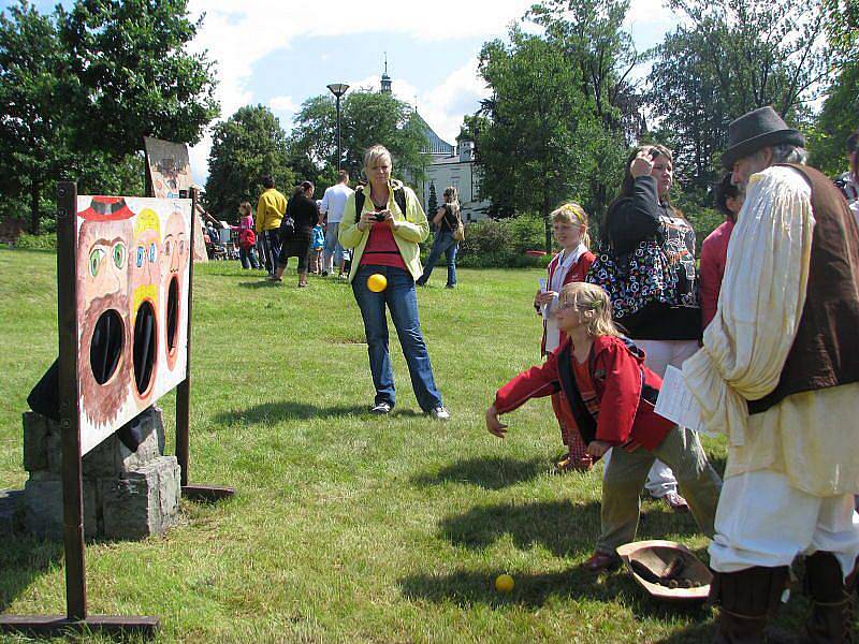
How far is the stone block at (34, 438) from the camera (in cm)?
385.7
